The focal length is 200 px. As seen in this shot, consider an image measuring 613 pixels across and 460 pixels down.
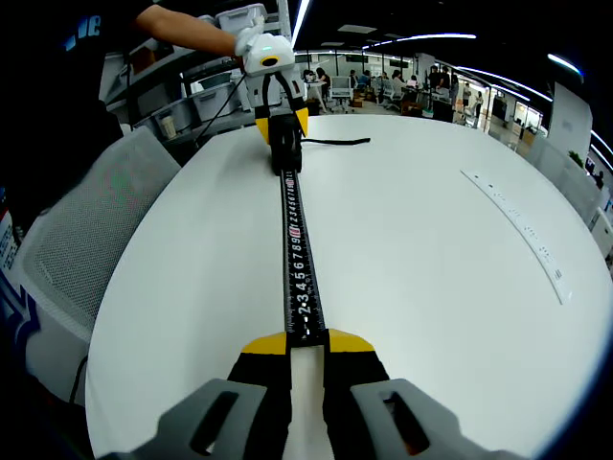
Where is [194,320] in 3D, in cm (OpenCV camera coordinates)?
(-9.6, 7.0, 13.9)

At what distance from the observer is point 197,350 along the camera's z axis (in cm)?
12.1

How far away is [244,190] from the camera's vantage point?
273 mm

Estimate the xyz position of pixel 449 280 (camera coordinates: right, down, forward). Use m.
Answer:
(0.124, 0.039, 0.145)

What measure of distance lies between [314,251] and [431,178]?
0.225m

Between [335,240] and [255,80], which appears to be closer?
[335,240]

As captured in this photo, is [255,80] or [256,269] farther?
[255,80]

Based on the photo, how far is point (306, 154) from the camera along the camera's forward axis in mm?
343

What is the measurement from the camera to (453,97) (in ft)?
10.435

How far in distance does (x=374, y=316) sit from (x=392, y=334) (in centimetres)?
2.0

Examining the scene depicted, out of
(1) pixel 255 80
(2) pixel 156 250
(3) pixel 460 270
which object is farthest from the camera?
(1) pixel 255 80

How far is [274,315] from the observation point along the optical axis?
0.467 feet

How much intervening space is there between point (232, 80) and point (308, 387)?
5.033 feet

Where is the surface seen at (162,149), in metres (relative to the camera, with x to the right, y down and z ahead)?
(-0.351, -0.207, 0.356)

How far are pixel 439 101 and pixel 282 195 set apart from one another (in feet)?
17.221

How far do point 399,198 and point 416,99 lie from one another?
201.10 inches

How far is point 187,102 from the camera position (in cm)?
100.5

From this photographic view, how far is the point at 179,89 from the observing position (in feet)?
5.799

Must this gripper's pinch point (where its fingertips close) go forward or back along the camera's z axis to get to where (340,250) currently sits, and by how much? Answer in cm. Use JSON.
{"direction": "forward", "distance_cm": 5.6}

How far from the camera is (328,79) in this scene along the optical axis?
3.271 metres

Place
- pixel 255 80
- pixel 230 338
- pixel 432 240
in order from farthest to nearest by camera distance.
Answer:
1. pixel 255 80
2. pixel 432 240
3. pixel 230 338

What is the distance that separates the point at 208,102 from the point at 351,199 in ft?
4.435

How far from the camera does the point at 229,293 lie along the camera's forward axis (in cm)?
15.7

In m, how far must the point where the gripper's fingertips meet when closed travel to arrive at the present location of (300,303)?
0.021

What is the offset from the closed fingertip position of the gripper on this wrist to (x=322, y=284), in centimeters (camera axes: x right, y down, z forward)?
(0.6, -2.4, 3.3)

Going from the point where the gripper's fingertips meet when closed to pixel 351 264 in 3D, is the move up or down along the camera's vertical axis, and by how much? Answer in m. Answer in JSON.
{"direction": "up", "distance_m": 0.038}
